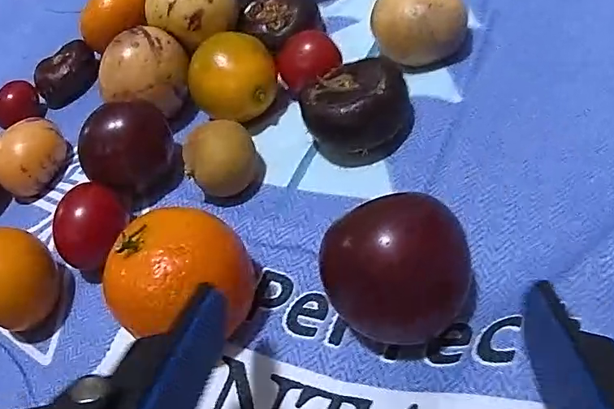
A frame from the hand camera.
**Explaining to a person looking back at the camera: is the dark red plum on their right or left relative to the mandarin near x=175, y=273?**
left

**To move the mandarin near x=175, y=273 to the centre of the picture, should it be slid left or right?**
right

